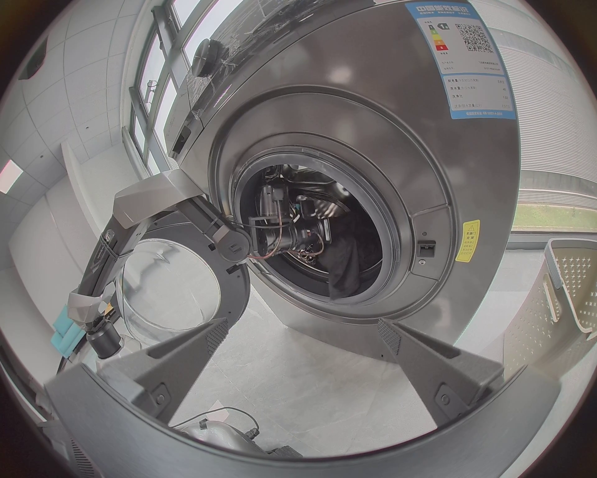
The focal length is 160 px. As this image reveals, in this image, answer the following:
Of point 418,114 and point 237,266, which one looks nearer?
point 418,114

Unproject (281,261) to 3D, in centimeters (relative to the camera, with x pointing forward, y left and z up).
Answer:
(41.2, 4.4, -5.9)

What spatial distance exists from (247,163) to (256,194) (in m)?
0.115

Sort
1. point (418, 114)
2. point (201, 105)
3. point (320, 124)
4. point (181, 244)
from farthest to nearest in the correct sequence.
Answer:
1. point (181, 244)
2. point (201, 105)
3. point (320, 124)
4. point (418, 114)

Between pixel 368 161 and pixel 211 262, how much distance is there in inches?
14.72

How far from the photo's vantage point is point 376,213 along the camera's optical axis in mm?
169

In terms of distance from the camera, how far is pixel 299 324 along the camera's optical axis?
21.13 inches

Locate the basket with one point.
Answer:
(560, 299)

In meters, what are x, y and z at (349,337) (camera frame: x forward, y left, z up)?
(0.395, -0.142, -0.275)

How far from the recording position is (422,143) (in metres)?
0.103

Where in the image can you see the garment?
(345, 261)

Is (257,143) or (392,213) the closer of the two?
(392,213)

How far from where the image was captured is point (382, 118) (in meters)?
0.109

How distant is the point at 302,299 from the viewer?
40.2cm

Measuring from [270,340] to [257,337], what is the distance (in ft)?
0.238

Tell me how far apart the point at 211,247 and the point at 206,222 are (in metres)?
0.140

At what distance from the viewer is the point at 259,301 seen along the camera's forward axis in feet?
2.817

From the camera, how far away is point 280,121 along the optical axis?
15.8cm

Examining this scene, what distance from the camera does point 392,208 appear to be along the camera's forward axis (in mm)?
158
